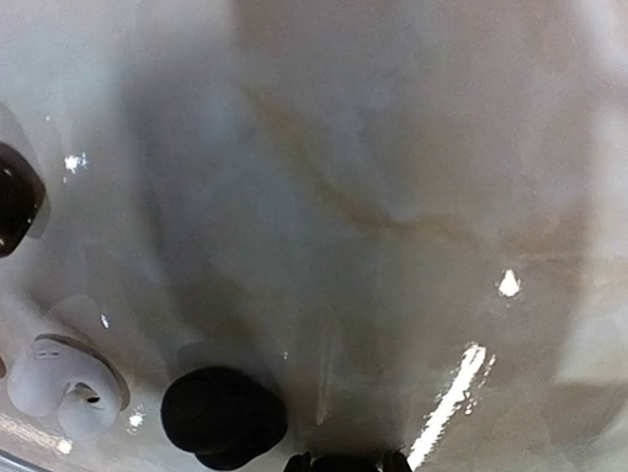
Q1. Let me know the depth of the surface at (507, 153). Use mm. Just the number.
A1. 46

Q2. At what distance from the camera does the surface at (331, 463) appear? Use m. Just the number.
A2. 0.088

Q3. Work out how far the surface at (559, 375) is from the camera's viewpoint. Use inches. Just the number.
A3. 2.7

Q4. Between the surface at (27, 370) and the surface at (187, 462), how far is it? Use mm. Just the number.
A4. 55

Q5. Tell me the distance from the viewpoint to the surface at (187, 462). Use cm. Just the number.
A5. 10.4

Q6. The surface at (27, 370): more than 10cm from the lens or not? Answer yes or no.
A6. No

